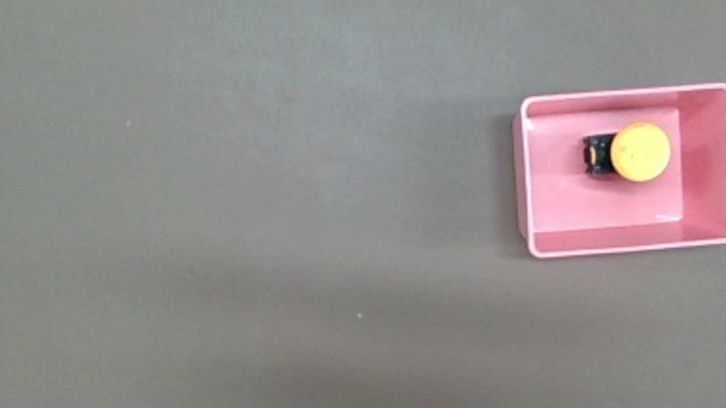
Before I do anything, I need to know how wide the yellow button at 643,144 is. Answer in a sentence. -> The breadth of the yellow button at 643,144 is about 3.9 centimetres.
